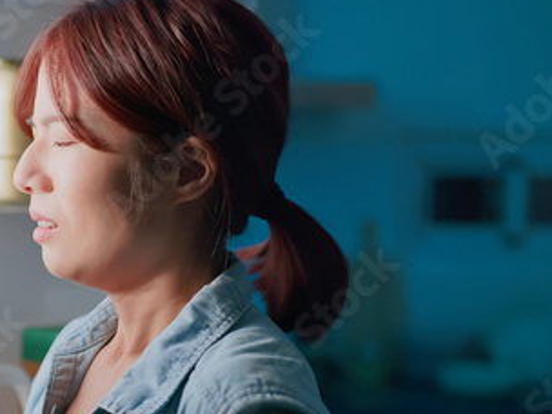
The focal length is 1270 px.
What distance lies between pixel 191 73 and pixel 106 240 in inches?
4.4

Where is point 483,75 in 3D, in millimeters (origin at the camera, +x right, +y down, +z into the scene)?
(370, -236, 2408)

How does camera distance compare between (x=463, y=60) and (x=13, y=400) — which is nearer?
(x=13, y=400)

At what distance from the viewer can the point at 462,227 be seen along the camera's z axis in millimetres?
2442

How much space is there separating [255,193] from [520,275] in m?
1.82

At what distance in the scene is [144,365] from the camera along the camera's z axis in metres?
0.71

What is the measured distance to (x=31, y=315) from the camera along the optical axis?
1300 mm

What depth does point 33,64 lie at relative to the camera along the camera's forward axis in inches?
28.2

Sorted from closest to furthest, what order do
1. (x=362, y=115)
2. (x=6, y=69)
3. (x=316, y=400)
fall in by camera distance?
(x=316, y=400) → (x=6, y=69) → (x=362, y=115)

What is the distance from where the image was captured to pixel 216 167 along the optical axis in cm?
72

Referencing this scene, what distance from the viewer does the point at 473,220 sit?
2450mm

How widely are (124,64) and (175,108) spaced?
4 cm

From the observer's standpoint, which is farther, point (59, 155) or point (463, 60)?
point (463, 60)

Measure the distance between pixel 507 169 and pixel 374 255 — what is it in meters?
0.30

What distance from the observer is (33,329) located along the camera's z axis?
1259mm

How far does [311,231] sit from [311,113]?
155 cm

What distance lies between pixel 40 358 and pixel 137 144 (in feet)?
1.99

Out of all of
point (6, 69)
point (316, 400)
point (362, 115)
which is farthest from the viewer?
point (362, 115)

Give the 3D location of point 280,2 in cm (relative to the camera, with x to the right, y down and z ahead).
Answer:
(0, -35, 222)

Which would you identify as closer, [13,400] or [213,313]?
[213,313]

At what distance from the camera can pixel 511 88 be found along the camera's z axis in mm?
2416

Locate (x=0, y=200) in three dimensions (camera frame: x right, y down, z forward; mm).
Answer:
(-258, -7, 1180)

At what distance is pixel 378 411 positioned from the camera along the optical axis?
2112 mm
